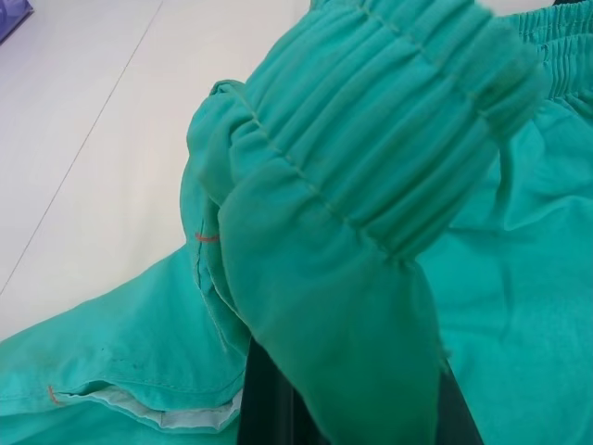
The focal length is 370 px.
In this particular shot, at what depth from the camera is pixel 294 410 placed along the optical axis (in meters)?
0.061

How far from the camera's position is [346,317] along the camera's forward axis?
2.47 inches

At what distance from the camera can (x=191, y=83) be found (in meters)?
0.298

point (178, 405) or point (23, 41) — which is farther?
point (23, 41)

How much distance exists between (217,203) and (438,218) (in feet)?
0.136

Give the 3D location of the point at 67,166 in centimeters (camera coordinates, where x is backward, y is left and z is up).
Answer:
(-26.6, 16.9, 4.2)

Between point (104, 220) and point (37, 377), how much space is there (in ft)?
0.347

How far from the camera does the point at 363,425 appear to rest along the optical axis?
61mm

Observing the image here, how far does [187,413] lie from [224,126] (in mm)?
116

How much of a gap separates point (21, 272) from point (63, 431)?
119mm

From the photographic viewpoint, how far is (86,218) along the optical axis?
0.236 meters

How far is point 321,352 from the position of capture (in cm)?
6.2

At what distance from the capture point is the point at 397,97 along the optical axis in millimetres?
64

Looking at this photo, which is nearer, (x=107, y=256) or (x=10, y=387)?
(x=10, y=387)

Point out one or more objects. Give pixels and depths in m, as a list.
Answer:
- gathered waistband (370,158): 0.063 m

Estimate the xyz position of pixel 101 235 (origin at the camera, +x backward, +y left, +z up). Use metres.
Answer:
(-0.226, 0.122, -0.007)

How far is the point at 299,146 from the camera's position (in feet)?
0.213

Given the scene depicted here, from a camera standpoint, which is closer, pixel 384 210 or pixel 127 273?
pixel 384 210
